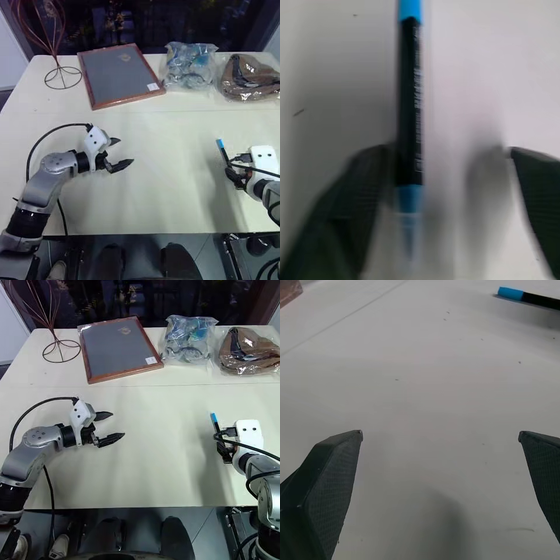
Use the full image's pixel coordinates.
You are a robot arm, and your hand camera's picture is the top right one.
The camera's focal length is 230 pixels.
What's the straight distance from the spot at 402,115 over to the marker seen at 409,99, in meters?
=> 0.007
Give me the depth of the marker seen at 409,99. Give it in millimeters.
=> 95
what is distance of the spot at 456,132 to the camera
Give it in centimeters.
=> 10.9
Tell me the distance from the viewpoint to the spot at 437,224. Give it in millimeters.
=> 100
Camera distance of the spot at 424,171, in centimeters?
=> 10.4
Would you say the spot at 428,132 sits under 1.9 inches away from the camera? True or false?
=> false
